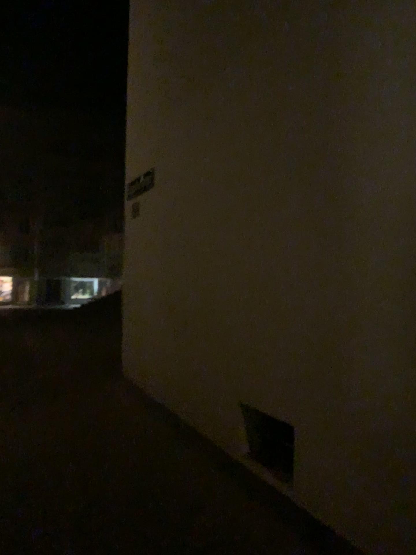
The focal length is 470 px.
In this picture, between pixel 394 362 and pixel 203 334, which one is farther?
pixel 203 334

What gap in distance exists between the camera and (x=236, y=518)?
277cm

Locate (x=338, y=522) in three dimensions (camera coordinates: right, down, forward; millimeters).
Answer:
(662, 1269, 2359)

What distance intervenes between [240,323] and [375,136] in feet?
5.27

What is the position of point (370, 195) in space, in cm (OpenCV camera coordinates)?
(79, -37, 225)

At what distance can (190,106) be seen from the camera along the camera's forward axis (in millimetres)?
4242

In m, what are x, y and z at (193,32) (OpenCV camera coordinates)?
(-0.13, -2.16, 4.22)

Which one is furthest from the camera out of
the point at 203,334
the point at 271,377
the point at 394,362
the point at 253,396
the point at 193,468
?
the point at 203,334

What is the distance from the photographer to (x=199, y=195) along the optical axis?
402 centimetres

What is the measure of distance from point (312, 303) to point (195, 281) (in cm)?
156

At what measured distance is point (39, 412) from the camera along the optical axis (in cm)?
467

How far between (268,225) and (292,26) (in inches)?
47.9

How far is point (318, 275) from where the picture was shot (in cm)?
259

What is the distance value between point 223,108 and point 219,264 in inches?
48.3

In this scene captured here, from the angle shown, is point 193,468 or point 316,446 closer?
point 316,446

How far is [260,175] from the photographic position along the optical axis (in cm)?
316

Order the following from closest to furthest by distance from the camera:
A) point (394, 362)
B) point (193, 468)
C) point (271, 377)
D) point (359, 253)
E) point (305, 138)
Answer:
point (394, 362), point (359, 253), point (305, 138), point (271, 377), point (193, 468)

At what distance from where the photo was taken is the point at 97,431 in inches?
163

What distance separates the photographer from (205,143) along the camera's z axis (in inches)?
155

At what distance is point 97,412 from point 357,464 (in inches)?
120

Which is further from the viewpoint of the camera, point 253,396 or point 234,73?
point 234,73

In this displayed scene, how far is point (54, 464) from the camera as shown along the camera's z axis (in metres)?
3.48

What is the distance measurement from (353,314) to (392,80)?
1.12m
